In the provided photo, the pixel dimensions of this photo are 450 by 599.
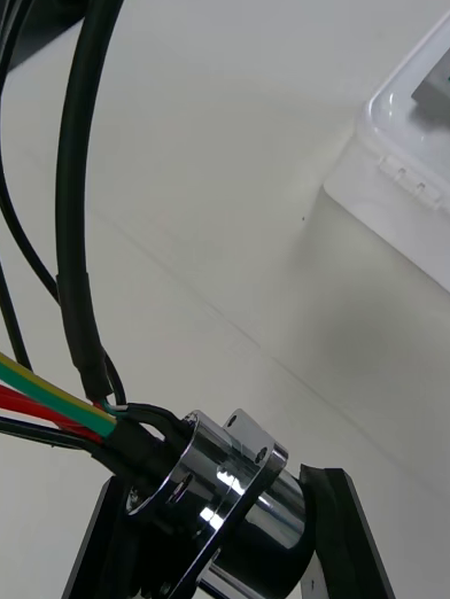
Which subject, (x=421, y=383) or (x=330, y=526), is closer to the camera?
(x=330, y=526)

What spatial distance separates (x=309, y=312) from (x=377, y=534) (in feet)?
0.528

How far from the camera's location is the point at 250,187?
36.8 cm

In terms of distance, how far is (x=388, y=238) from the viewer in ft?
1.203

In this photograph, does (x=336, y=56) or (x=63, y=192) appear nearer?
(x=63, y=192)

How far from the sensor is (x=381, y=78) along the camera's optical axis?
41.5cm

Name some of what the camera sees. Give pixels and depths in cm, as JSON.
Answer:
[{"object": "flanged socket", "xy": [238, 511], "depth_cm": 8.4}]

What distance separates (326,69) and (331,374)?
11.12 inches

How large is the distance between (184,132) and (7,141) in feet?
0.464

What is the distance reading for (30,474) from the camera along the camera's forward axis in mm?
293

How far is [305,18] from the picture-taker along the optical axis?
42.2cm

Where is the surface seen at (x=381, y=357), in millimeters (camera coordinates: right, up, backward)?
(121, -45, -345)

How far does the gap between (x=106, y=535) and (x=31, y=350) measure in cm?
25.8

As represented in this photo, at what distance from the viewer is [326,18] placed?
0.426 metres

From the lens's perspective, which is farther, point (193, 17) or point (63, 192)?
point (193, 17)

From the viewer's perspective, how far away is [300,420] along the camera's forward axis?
1.064 ft

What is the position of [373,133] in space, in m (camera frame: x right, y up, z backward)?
(0.101, 0.113, -0.298)

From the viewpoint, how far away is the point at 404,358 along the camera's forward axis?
1.138 ft
